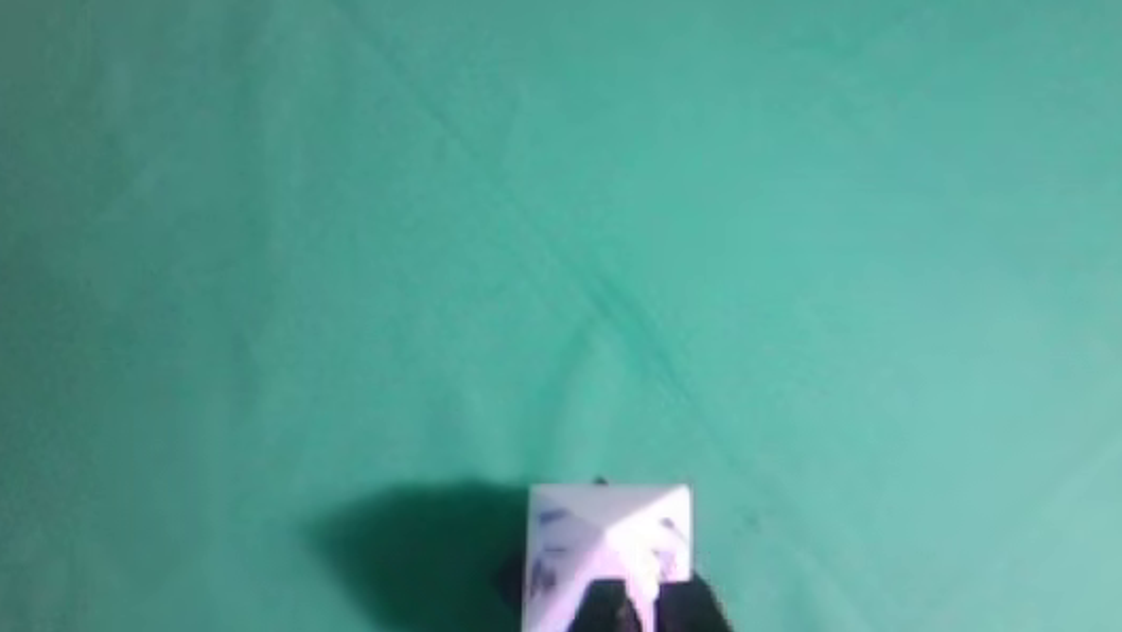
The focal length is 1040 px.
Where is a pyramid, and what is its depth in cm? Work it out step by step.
Location: (580, 541)
Edges: (524, 568), (692, 568)
Apparent span = 692 - 524 = 168 px
Real span ≈ 6.1 cm
Depth = focal length · real span / apparent span = 1040 · 6.1 / 168 = 37.8 cm
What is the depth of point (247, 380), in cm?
46.9
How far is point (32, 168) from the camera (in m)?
0.51
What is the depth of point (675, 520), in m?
0.38
